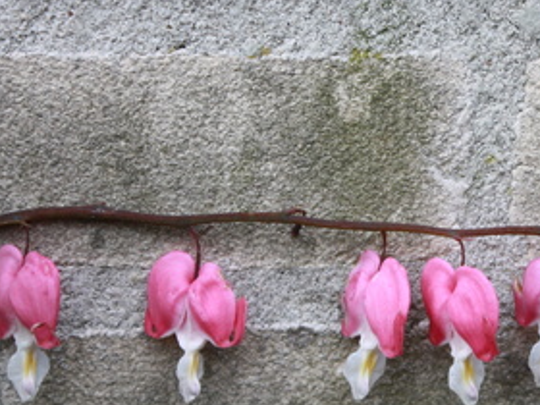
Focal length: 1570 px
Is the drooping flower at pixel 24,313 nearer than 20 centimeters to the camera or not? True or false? false
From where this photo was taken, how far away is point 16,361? approximately 34.8 centimeters
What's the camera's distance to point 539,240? approximately 35.8 centimeters
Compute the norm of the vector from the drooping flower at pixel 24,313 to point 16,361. approximately 1.3 centimeters
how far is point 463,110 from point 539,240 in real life approximately 3.4 centimeters
